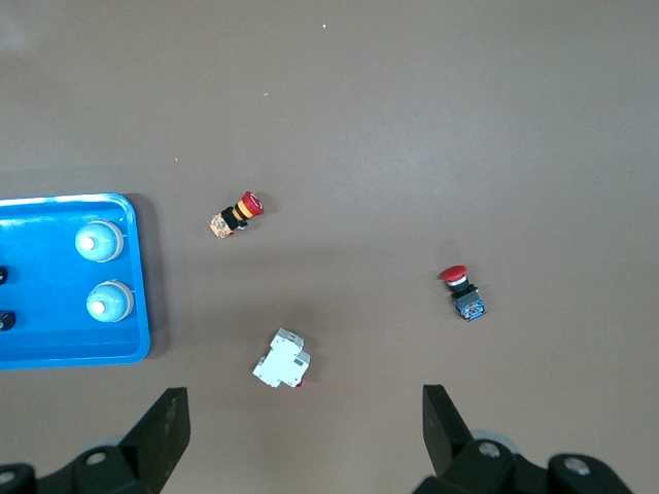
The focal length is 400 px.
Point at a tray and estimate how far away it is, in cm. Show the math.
Location: (46, 288)
Endpoints: (67, 196), (75, 365)
Size in pixels = sqrt((75 - 67)^2 + (365 - 196)^2) = 169 px
Real size: about 26.2 cm
Depth = focal length * real size / size in pixels = 400 * 26.2 / 169 = 62.0 cm
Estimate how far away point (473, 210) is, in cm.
58.9
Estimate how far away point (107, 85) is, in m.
0.590
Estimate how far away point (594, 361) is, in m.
0.609
